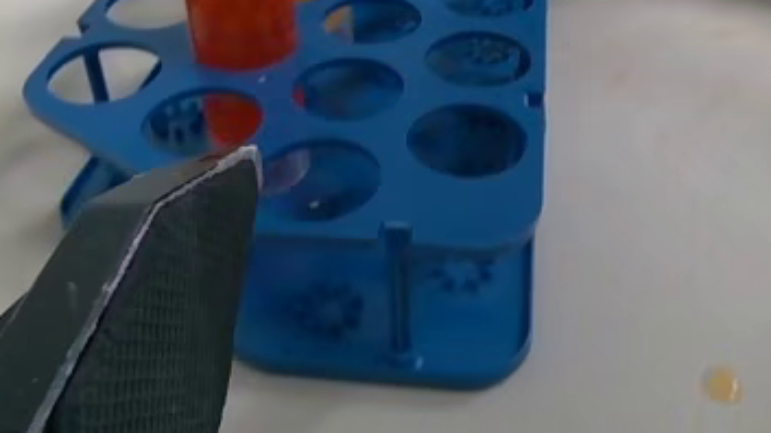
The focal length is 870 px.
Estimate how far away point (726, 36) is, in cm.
32.6
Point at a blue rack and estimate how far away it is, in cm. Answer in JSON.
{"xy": [400, 136], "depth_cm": 19.9}
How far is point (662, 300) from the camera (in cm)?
21.6
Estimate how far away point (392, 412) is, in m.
0.188
